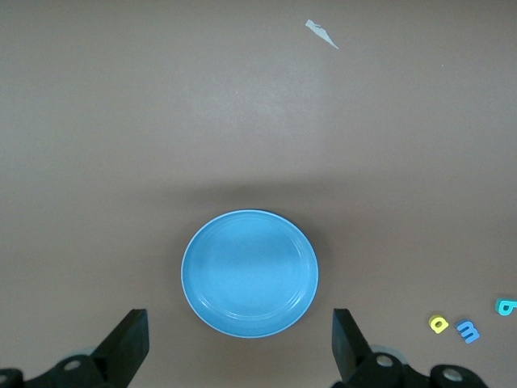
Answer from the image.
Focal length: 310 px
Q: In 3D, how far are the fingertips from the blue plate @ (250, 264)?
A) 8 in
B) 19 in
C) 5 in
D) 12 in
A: D) 12 in
